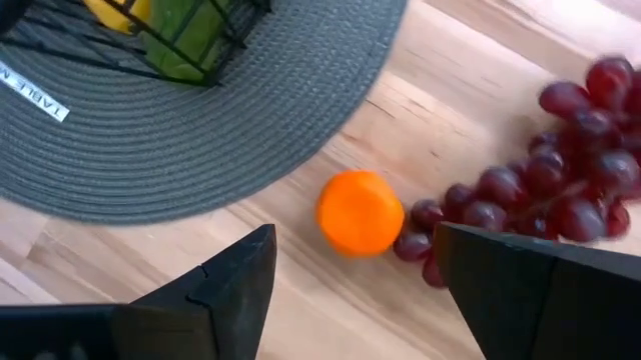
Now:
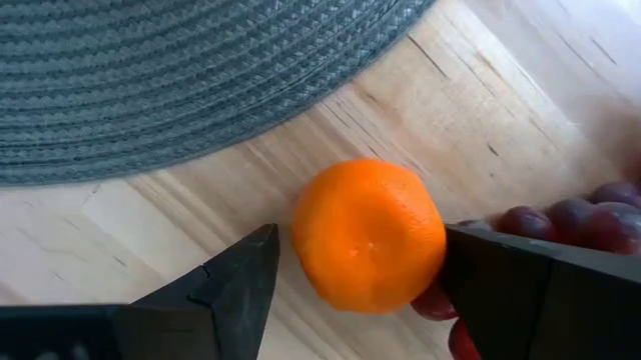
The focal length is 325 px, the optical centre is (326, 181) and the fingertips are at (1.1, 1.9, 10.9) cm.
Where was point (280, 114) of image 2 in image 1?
[302, 157]
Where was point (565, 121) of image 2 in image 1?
[478, 127]
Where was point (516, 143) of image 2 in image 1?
[448, 147]
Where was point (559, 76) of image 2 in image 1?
[467, 102]
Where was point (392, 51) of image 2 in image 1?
[358, 110]
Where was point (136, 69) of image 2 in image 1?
[225, 148]
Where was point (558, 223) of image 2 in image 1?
[481, 192]
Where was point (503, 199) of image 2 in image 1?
[448, 183]
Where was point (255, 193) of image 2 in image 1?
[296, 204]
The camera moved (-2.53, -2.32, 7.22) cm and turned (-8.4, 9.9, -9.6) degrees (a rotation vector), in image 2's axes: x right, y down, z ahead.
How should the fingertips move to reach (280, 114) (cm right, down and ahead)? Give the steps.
Match in image 1: (302, 157)
Lens distortion: small
Without the rotation = (302, 157) rotated by (8.4, -9.9, 9.6) degrees = (252, 98)
Disparity in x = 252 - 280 = -28 px
Pixels from centre = 252 - 326 = -74 px
Depth = (focal length × move right - pixels from centre × move ahead) / disparity = (325 × (-2.53) - (-74) × 7.22) / (-28) = (-822.25 - (-534.28)) / (-28) = -287.97 / (-28) = 10.3 cm
Right of the camera = (x - centre x) × depth / focal length = (280 - 326) × 10.3 / 325 = -1.5 cm
Down from the camera = (y - centre y) × depth / focal length = (114 - 181) × 10.3 / 325 = -2.1 cm
Offset = (right, down, depth) - fingertips = (-1.5, -2.1, 10.3) - (1.1, 1.9, 10.9) = (-2.6, -4.0, -0.6) cm
Is that point where the fingertips would close? no
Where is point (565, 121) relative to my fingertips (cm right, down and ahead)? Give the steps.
Match in image 1: (478, 127)
Lens distortion: small
Without the rotation = (478, 127) rotated by (8.4, -9.9, 9.6) degrees = (428, 103)
Disparity in x = 428 - 565 = -137 px
Pixels from centre = 428 - 326 = 102 px
Depth = (focal length × move right - pixels from centre × move ahead) / disparity = (325 × (-2.53) - 102 × 7.22) / (-137) = (-822.25 - 736.44) / (-137) = -1558.69 / (-137) = 11.4 cm
Right of the camera = (x - centre x) × depth / focal length = (565 - 326) × 11.4 / 325 = 8.4 cm
Down from the camera = (y - centre y) × depth / focal length = (121 - 181) × 11.4 / 325 = -2.1 cm
Offset = (right, down, depth) - fingertips = (8.4, -2.1, 11.4) - (1.1, 1.9, 10.9) = (7.3, -4.0, 0.5) cm
Is that point where the fingertips would close? no
